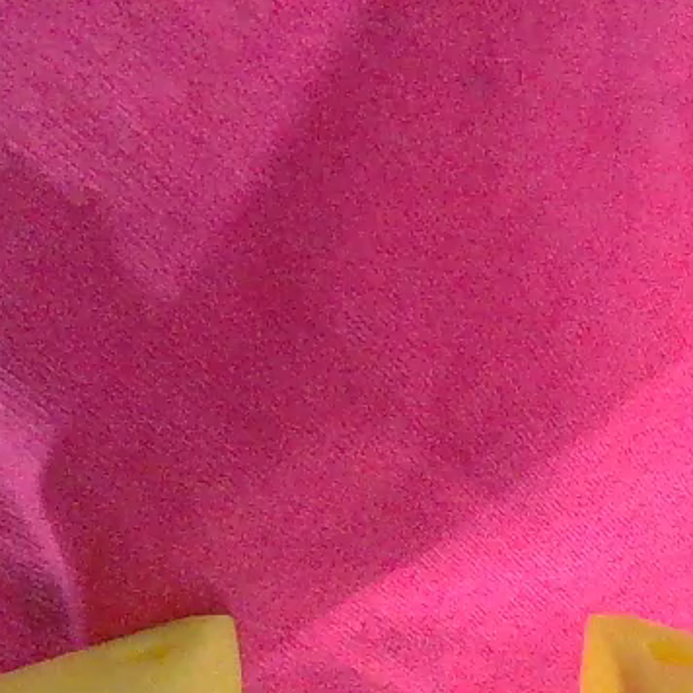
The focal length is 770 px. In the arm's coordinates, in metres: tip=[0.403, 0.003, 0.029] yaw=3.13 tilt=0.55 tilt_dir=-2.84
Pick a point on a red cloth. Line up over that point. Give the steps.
Red cloth: pixel (417, 287)
Where the gripper would land: (359, 603)
Offset right in the image ~ 0.009 m
Offset up in the image ~ 0.043 m
Image right, in the arm's axes = (cos(yaw), sin(yaw)) = (cos(3.13), sin(3.13)) = (-1.000, 0.012)
Image up, in the arm's axes = (-sin(yaw), cos(yaw)) = (-0.012, -1.000)
Move = offset right * image right + offset up * image up = 0.009 * (-1.000, 0.012) + 0.043 * (-0.012, -1.000) = (-0.010, -0.043) m
Goal = tip + move = (0.403, 0.003) + (-0.010, -0.043) = (0.393, -0.040) m
Distance to move = sqrt((-0.010)**2 + (-0.043)**2) = 0.044 m
Lined up to begin with (within 0.02 m)? 0.044 >= 0.02, so no
